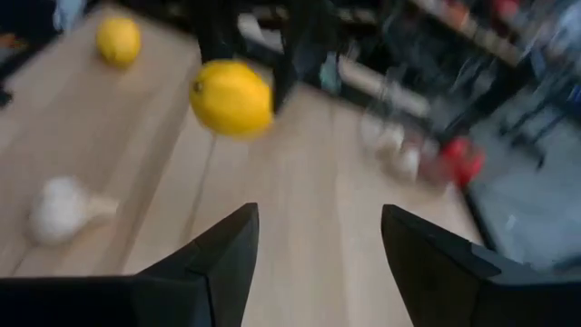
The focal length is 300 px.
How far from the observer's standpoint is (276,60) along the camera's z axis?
556 millimetres

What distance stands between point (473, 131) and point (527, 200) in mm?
900

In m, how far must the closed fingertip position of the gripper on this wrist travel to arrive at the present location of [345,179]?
0.366

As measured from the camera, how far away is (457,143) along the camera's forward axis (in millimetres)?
559

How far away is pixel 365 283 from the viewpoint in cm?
36.3

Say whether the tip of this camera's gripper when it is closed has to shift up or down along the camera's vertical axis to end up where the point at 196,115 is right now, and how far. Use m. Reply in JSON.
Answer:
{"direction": "up", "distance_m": 0.049}

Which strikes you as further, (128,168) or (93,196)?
(128,168)

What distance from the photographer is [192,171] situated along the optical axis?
35.0 cm

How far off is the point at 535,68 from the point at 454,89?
1971 millimetres

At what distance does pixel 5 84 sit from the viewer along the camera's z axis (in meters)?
0.309

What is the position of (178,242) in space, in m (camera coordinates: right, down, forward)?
(-0.114, 0.077, 0.292)

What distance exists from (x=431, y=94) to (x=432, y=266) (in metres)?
2.406

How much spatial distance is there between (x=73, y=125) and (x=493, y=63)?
3838mm

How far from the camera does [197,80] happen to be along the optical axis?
7.03 inches

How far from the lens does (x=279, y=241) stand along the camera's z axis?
0.345 meters

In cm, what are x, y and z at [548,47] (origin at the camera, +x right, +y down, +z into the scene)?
(250.9, -114.5, 287.8)

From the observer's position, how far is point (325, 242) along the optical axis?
37.5cm

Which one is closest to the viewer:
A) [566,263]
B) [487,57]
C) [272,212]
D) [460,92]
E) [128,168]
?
[128,168]

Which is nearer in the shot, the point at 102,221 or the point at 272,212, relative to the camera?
the point at 102,221

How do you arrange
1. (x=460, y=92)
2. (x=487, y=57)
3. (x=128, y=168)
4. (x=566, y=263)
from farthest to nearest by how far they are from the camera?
(x=460, y=92) → (x=487, y=57) → (x=566, y=263) → (x=128, y=168)

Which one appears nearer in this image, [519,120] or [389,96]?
[389,96]

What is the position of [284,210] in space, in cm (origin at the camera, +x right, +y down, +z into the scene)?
(-1.2, 5.9, 37.6)

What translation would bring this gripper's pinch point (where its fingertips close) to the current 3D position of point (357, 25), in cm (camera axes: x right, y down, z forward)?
(3.9, -12.6, 11.9)

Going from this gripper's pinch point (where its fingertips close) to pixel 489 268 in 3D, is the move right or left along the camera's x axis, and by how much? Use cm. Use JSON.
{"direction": "right", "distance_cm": 3.2}

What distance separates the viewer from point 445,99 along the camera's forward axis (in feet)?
10.960

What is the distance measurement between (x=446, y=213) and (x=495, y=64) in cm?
341.0

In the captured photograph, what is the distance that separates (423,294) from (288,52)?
6.71 inches
